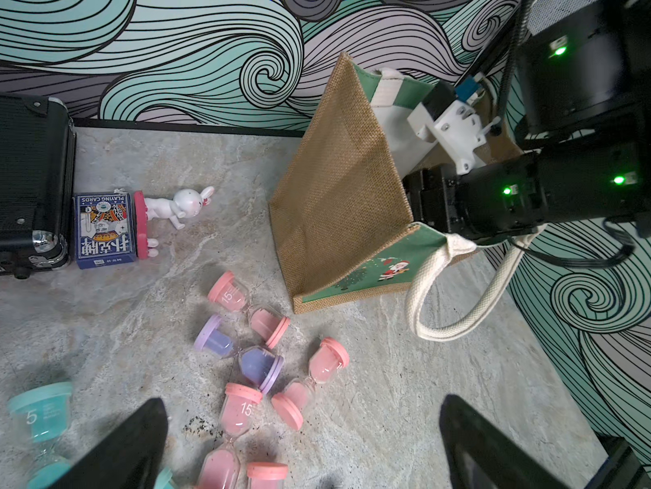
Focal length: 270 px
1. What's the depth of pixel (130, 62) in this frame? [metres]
0.383 metres from the camera.
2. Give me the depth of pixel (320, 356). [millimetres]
The depth is 353 millimetres.
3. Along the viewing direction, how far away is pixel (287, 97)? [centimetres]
54.3 centimetres or so.
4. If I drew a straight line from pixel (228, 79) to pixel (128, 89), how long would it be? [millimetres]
That's roughly 157 millimetres.
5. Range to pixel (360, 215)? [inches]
Somewhere near 10.3 inches.
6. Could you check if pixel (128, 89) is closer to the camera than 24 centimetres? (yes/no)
No.
